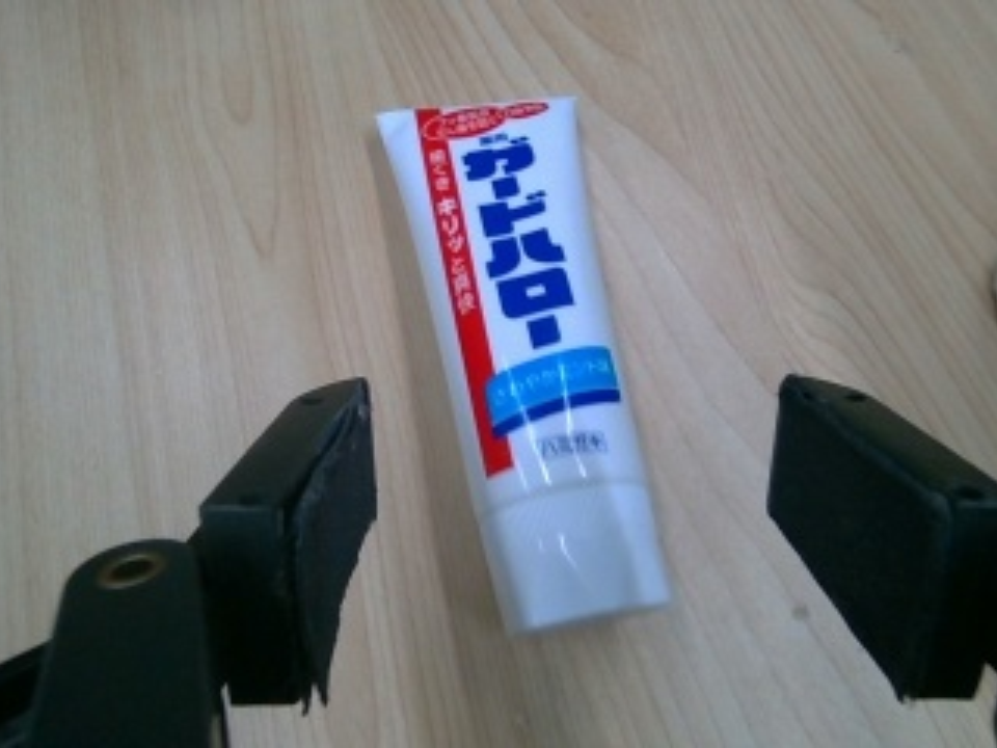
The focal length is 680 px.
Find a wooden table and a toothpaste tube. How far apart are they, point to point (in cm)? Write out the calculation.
Wooden table: pixel (45, 235), depth: about 18.9 cm
Toothpaste tube: pixel (518, 335), depth: about 15.3 cm
Gap across the image: about 13.6 cm
Depth gap = 18.9 - 15.3 = 3.6 cm
Distance = sqrt(gap across the image^2 + depth gap^2) = sqrt(13.6^2 + 3.6^2) = 14.1 cm
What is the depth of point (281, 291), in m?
0.189
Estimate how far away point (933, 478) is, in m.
0.069
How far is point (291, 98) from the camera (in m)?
0.212
